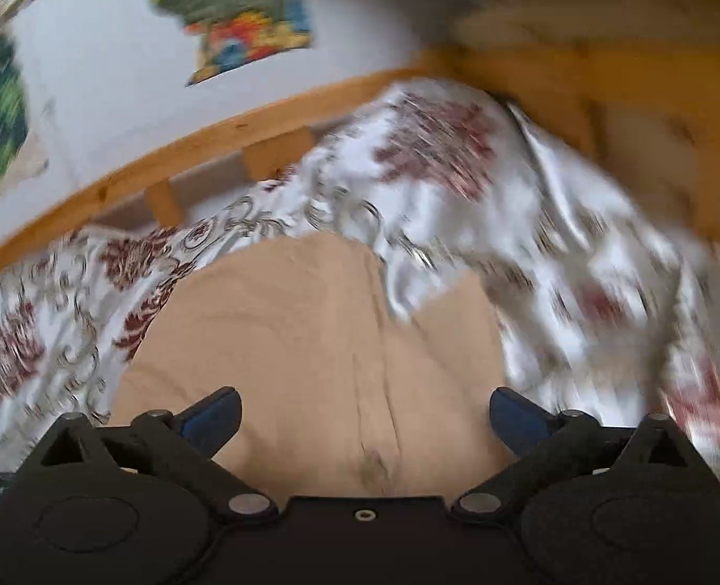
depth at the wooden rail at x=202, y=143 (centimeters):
58
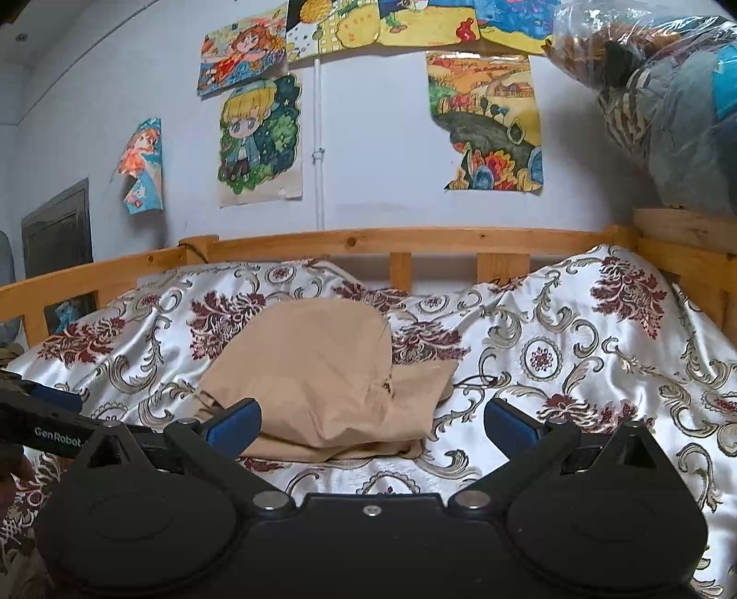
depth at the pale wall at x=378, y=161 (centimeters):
76
